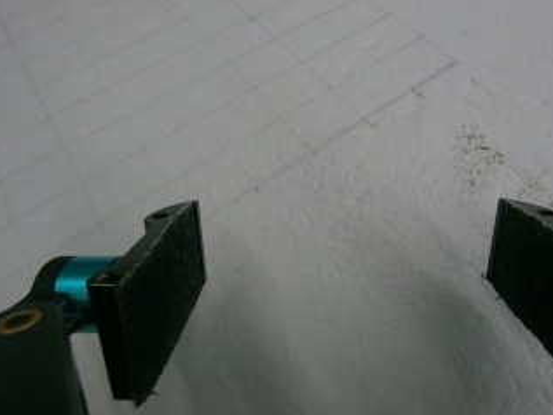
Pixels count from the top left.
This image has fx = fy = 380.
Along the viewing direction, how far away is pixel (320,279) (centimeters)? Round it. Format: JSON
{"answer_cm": 11}
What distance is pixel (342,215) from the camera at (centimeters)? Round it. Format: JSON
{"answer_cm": 12}
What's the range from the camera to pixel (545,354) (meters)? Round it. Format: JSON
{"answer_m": 0.09}
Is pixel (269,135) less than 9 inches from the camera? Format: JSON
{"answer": true}
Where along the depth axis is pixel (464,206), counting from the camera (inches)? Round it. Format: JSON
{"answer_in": 5}
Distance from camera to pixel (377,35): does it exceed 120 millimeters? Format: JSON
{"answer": true}
